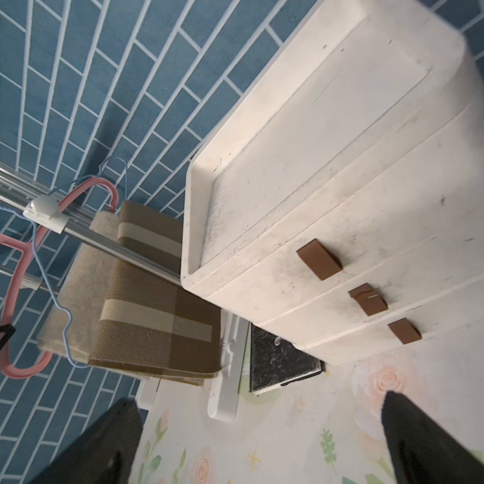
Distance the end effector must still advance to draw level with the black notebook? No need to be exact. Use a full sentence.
In the pointing direction, the distance still to close between the jaws and the black notebook is 26 cm.
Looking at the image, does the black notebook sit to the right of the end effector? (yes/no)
Yes
